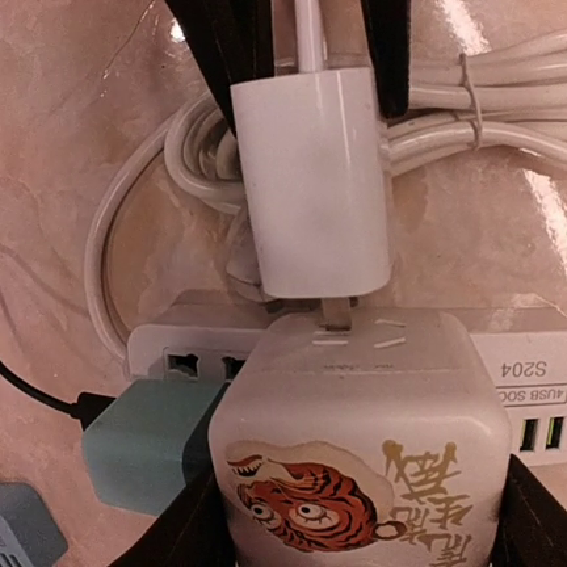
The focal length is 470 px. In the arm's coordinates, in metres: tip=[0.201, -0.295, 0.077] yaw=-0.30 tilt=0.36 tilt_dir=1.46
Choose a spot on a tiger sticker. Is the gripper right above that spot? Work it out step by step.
Tiger sticker: at (315, 495)
Going straight down, the gripper lands at: (358, 482)
Offset right in the image ≈ -0.007 m
Offset up in the image ≈ 0.008 m (measured in the arm's xy plane; from this camera angle, the point appears below the landing spot)
Image right, in the arm's axes = (cos(yaw), sin(yaw)) = (cos(-0.30), sin(-0.30)) = (0.955, -0.296)
Image up, in the arm's axes = (-sin(yaw), cos(yaw)) = (0.296, 0.955)
Move = offset right × image right + offset up × image up = -0.007 × (0.955, -0.296) + 0.008 × (0.296, 0.955) = (-0.004, 0.010) m
Goal = tip + move = (0.201, -0.295) + (-0.004, 0.010) = (0.197, -0.285) m
Length of the move = √((-0.004)² + 0.010²) = 0.011 m
Lined up (within 0.02 m)? 0.011 < 0.02, so yes
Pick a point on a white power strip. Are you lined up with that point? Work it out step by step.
White power strip: at (545, 362)
Going straight down, the gripper lands at: (358, 482)
Offset right in the image ≈ 0.056 m
Offset up in the image ≈ 0.011 m
Image right, in the arm's axes = (cos(yaw), sin(yaw)) = (cos(-0.30), sin(-0.30)) = (0.955, -0.296)
Image up, in the arm's axes = (-sin(yaw), cos(yaw)) = (0.296, 0.955)
Move = offset right × image right + offset up × image up = 0.056 × (0.955, -0.296) + 0.011 × (0.296, 0.955) = (0.057, -0.006) m
Goal = tip + move = (0.201, -0.295) + (0.057, -0.006) = (0.258, -0.301) m
Length of the move = √(0.057² + (-0.006)²) = 0.057 m
Lined up (within 0.02 m)? 0.057 ≥ 0.02, so no
